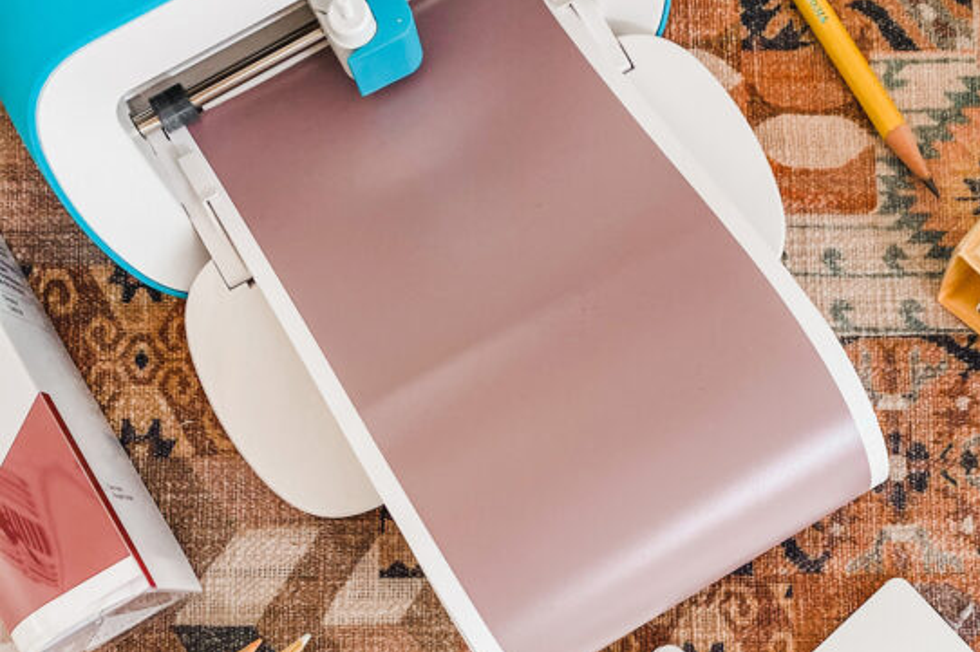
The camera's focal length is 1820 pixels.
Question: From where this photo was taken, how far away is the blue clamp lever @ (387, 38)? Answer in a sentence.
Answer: The blue clamp lever @ (387, 38) sits 579 millimeters from the camera.

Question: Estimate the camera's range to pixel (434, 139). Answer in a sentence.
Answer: Pixel (434, 139) has a depth from the camera of 609 millimeters.

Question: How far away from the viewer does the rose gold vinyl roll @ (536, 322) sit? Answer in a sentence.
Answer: From where the picture was taken, the rose gold vinyl roll @ (536, 322) is about 585 millimeters away.

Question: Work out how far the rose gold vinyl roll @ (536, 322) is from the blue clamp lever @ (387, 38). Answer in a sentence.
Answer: Between the rose gold vinyl roll @ (536, 322) and the blue clamp lever @ (387, 38), the distance is 101 millimeters.

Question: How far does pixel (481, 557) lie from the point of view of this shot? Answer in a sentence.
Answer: Pixel (481, 557) lies at roughly 567 millimeters from the camera.

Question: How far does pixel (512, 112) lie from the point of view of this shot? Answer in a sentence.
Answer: Along the camera's viewing axis, pixel (512, 112) is 609 millimeters out.

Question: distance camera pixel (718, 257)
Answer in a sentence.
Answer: By my estimate, pixel (718, 257) is 587 millimeters from the camera.

